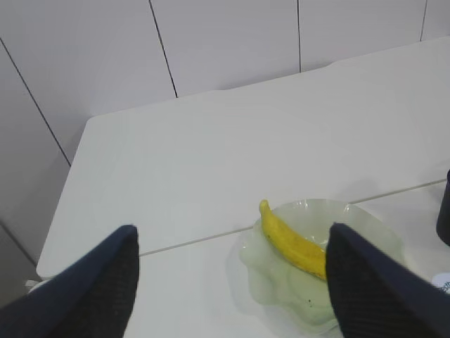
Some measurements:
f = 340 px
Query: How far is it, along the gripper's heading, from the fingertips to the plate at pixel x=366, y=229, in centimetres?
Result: I'd say 33.9 cm.
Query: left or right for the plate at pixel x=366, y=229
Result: It's right for the plate at pixel x=366, y=229.
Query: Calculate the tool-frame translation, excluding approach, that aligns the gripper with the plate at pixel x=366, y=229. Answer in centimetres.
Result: Go 20.3 cm to the right and 21.0 cm down.
